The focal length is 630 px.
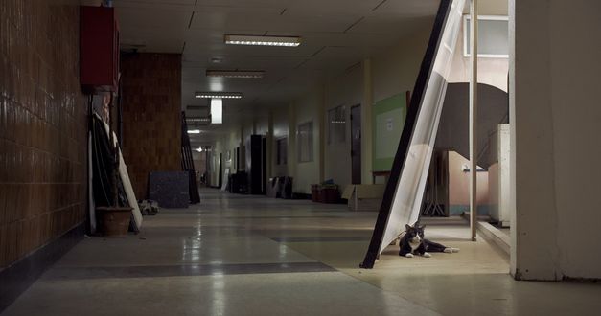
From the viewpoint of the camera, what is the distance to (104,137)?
655 cm

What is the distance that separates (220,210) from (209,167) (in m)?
35.2

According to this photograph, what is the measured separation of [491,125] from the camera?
8812mm

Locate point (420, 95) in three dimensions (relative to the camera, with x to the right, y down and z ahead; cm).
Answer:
(83, -43, 434)

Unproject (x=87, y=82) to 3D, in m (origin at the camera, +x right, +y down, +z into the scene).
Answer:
(-1.89, -0.67, 5.57)

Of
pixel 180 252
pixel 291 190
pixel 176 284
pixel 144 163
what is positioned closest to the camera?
pixel 176 284

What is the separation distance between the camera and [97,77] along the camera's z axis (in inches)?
220

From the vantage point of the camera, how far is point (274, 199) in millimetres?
17984

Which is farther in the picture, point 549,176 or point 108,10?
point 108,10

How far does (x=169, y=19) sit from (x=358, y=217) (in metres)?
4.11

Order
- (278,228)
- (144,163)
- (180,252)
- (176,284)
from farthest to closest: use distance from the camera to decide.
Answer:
1. (144,163)
2. (278,228)
3. (180,252)
4. (176,284)

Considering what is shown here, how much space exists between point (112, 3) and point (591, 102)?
252 inches

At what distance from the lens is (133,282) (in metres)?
3.47

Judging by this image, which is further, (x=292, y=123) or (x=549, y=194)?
(x=292, y=123)

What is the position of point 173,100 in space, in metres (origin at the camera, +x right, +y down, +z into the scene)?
(-2.44, -1.11, 11.98)

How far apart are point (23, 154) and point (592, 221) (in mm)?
3044

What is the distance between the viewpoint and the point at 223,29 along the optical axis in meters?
10.1

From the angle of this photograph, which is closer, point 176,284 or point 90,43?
point 176,284

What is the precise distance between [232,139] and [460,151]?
74.7 ft

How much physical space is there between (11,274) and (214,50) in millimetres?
9278

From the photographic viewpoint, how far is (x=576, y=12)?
3.60 m

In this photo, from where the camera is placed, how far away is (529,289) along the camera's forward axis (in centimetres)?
324

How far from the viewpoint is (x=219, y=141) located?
37.2 m
